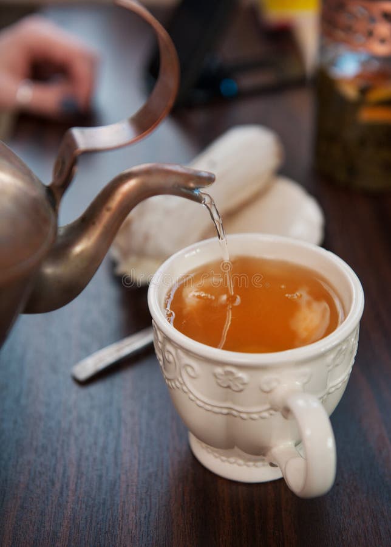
How far off is the metal spoon located at [112, 355] from the cup handle located at [314, 443]? I need it in cm. A rough figure will do. -> 17
How far off is the kettle spout located at [104, 229] from the white ceramic cup located at [261, 386]? I need it in cm. A rough figure will do. -> 10
15 cm: is the white ceramic cup wider than that? Reply YES or NO. -> NO
Can you estimate how long the white ceramic cup is? I need it in cm. A rough figure will do. -> 11
